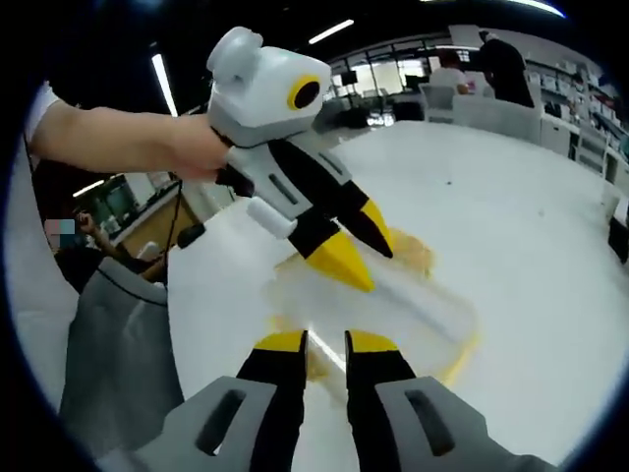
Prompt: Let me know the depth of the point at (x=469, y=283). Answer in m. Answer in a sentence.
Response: Relative to the camera, the point at (x=469, y=283) sits at a depth of 0.199 m.

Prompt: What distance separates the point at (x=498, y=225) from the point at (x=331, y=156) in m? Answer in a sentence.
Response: The actual distance between the point at (x=498, y=225) and the point at (x=331, y=156) is close to 0.284 m.

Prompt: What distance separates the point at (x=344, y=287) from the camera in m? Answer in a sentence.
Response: The camera is separated from the point at (x=344, y=287) by 0.255 m.

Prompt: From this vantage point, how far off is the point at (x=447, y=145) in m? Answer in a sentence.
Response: From where the picture was taken, the point at (x=447, y=145) is about 0.533 m away.

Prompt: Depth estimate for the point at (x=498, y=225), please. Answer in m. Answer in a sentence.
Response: Seen from the camera, the point at (x=498, y=225) lies at a depth of 0.243 m.

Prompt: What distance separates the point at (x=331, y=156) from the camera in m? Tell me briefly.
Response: The point at (x=331, y=156) is at a depth of 0.170 m.

